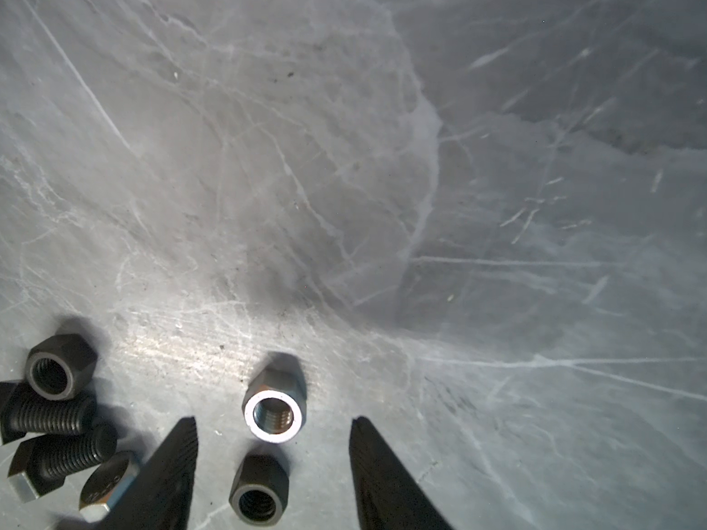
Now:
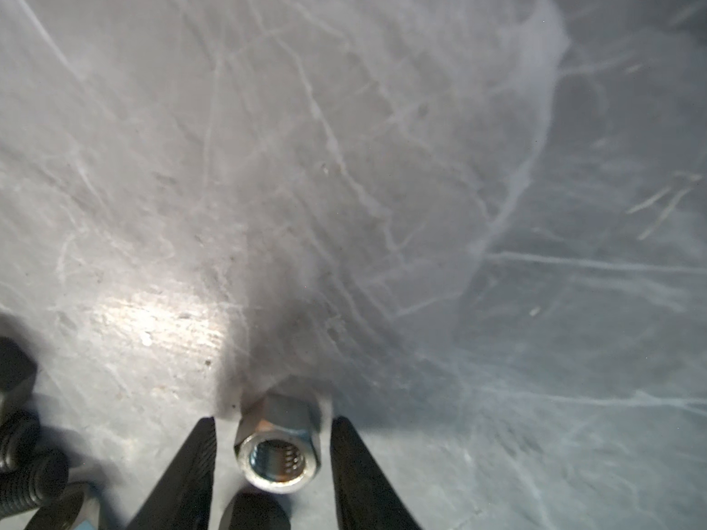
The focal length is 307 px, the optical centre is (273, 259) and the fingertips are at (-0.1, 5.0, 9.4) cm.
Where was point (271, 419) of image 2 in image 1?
[268, 384]
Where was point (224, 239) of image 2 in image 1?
[231, 255]
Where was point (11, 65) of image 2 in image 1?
[93, 150]
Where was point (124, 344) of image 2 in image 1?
[161, 335]
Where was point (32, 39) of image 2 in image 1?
[108, 134]
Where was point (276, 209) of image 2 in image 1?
[265, 233]
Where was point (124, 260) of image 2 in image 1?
[163, 273]
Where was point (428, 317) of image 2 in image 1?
[376, 305]
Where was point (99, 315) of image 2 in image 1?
[144, 314]
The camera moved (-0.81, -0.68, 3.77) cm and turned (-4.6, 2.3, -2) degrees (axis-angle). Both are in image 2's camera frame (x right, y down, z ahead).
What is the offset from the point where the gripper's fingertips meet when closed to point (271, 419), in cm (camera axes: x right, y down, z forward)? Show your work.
Same point in image 1: (268, 384)
Lens distortion: small
Corrected for the turn = (268, 384) rotated by (4.6, -2.3, 2) degrees = (252, 356)
Shift in y = 356 - 419 = -63 px
Pixels from centre = 356 - 259 = 97 px
Depth = (focal length * move down - pixels from centre * move ahead) / shift = (307 * (-0.68) - 97 * 3.77) / (-63) = (-208.76 - 365.69) / (-63) = -574.45 / (-63) = 9.1 cm
Right of the camera ~ 0.0 cm
Down from the camera ~ 4.5 cm
From the fingertips = (right, down, depth) - fingertips = (0.0, 4.5, 9.1) - (-0.1, 5.0, 9.4) = (0.1, -0.5, -0.3) cm
Would the fingertips close on that exact spot? yes
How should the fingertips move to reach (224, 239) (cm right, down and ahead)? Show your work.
Same point in image 1: (231, 255)
Lens distortion: small
Corrected for the turn = (231, 255) rotated by (4.6, -2.3, 2) degrees = (219, 228)
Shift in y = 228 - 239 = -11 px
Pixels from centre = 228 - 259 = -31 px
Depth = (focal length * move down - pixels from centre * move ahead) / shift = (307 * (-0.68) - (-31) * 3.77) / (-11) = (-208.76 - (-116.87)) / (-11) = -91.89 / (-11) = 8.4 cm
Right of the camera = (x - centre x) * depth / focal length = (224 - 273) * 8.4 / 307 = -1.3 cm
Down from the camera = (y - centre y) * depth / focal length = (239 - 259) * 8.4 / 307 = -0.5 cm
From the fingertips = (right, down, depth) - fingertips = (-1.3, -0.5, 8.4) - (-0.1, 5.0, 9.4) = (-1.2, -5.5, -1.0) cm
Would the fingertips close on that exact spot? no
